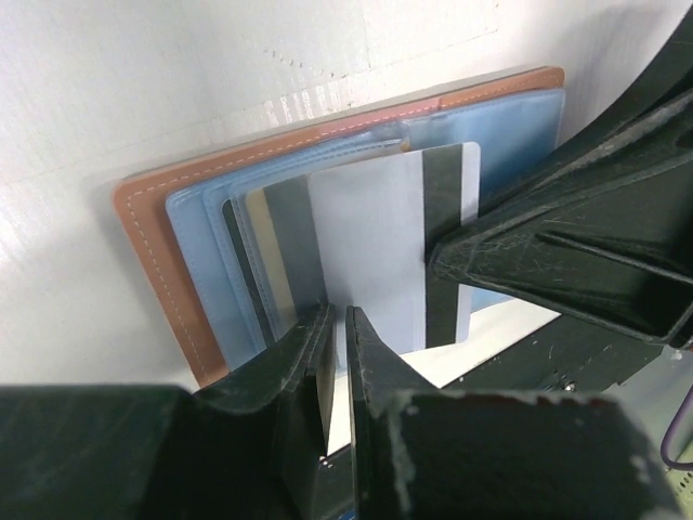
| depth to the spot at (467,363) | 23.5 centimeters |
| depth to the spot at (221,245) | 12.4 centimeters |
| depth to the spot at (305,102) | 12.3 centimeters |
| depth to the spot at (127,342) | 13.2 centimeters |
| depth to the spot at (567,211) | 13.5 centimeters |
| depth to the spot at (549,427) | 3.2 centimeters |
